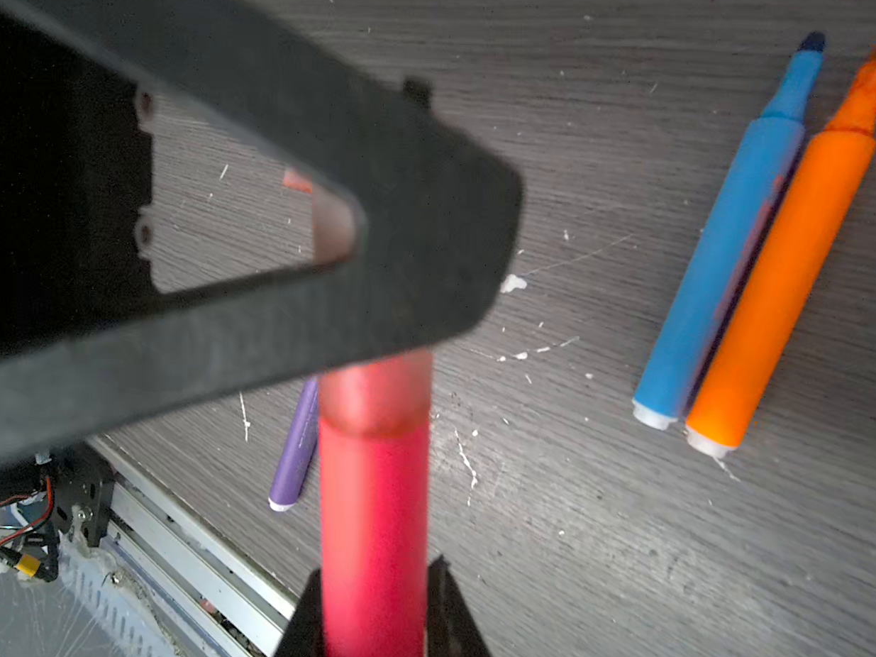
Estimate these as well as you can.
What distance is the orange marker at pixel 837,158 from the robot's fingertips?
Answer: Around 167 millimeters, I'd say.
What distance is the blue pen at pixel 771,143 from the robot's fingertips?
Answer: Around 163 millimeters, I'd say.
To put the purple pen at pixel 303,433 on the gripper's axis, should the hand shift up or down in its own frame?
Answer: You'd move down.
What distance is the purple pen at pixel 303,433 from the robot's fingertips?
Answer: Around 156 millimeters, I'd say.
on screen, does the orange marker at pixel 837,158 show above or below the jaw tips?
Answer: The orange marker at pixel 837,158 appears above the jaw tips in the photo.
